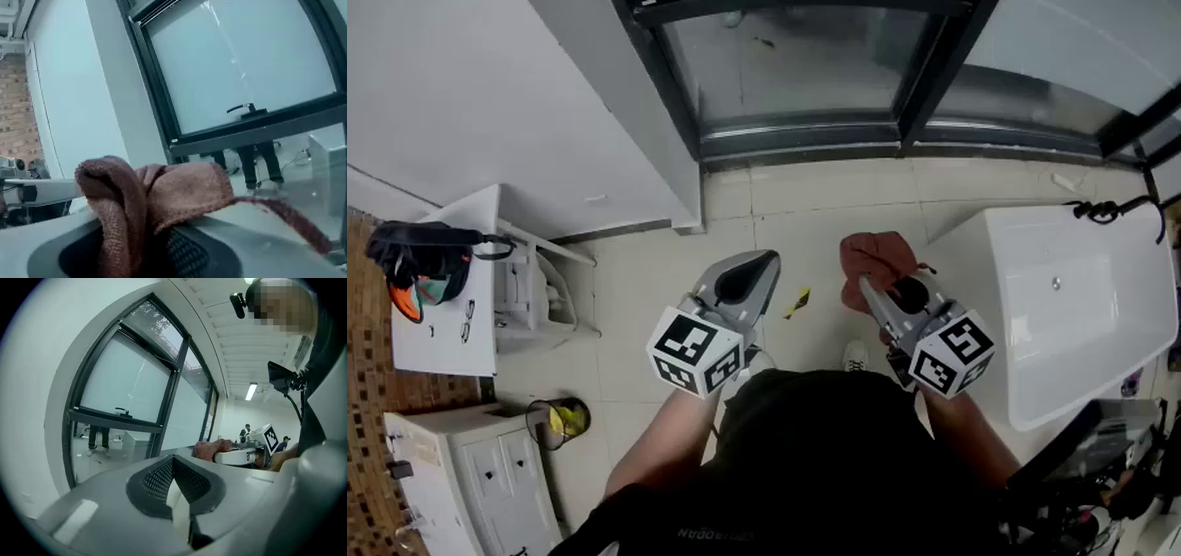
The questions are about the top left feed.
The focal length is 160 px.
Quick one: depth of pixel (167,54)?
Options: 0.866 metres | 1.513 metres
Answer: 0.866 metres
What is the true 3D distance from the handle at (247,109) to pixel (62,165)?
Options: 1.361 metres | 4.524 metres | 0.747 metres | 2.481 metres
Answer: 1.361 metres
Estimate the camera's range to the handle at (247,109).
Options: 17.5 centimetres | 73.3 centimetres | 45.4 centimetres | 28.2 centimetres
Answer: 73.3 centimetres
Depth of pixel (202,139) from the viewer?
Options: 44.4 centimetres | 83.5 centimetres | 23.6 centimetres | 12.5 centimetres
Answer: 83.5 centimetres
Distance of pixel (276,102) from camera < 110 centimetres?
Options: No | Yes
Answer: Yes
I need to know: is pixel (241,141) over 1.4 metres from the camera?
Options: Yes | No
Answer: No
